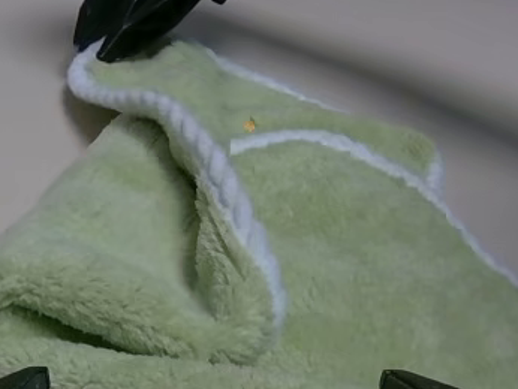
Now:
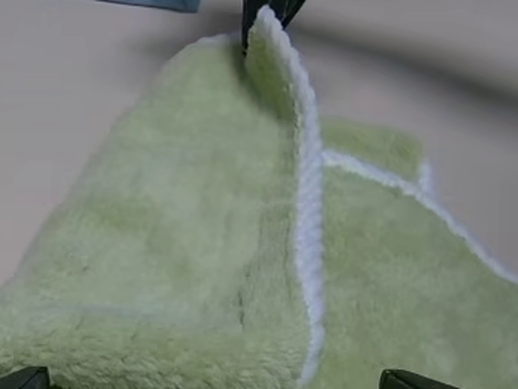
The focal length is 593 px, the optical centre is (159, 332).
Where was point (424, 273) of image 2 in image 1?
[420, 258]
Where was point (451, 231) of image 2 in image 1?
[449, 223]
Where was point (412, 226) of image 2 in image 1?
[412, 215]
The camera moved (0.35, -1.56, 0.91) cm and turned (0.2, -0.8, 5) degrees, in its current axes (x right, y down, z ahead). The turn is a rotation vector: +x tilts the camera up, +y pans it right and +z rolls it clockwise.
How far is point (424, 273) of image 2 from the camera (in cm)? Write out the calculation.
Same point in image 1: (420, 258)
Lens distortion: small
Corrected for the turn = (420, 258) rotated by (-0.2, 0.8, -5) degrees = (422, 237)
Parallax in y = 237 − 273 = -36 px
Pixels from centre = 237 − 332 = -95 px
Depth = (focal length × move down − pixels from centre × move ahead) ÷ parallax = (593 × (-1.56) − (-95) × 0.91) ÷ (-36) = (-925.08 − (-86.45)) ÷ (-36) = -838.63 ÷ (-36) = 23.3 cm
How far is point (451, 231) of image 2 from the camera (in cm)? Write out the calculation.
Same point in image 1: (449, 223)
Lens distortion: small
Corrected for the turn = (449, 223) rotated by (-0.2, 0.8, -5) degrees = (448, 199)
Parallax in y = 199 − 231 = -32 px
Pixels from centre = 199 − 332 = -133 px
Depth = (focal length × move down − pixels from centre × move ahead) ÷ parallax = (593 × (-1.56) − (-133) × 0.91) ÷ (-32) = (-925.08 − (-121.03)) ÷ (-32) = -804.05 ÷ (-32) = 25.1 cm
